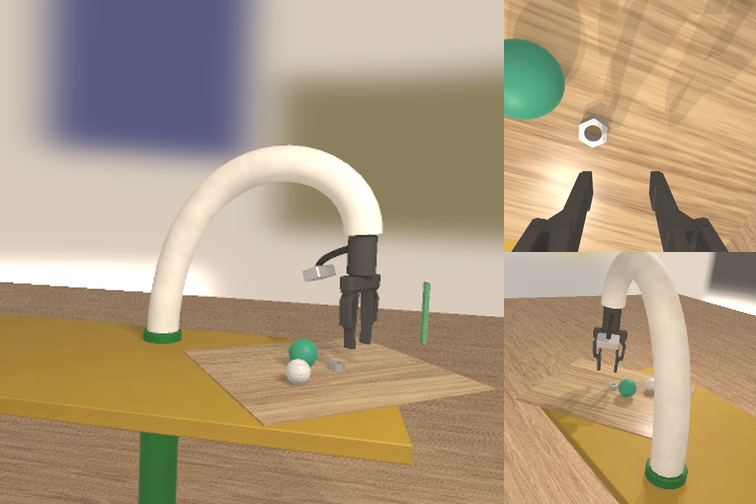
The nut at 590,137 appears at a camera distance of 0.174 m.
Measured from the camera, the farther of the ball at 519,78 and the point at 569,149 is the point at 569,149.
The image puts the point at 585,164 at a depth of 0.192 m.
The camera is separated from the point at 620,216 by 0.221 m.
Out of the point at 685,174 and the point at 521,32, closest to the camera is the point at 521,32.
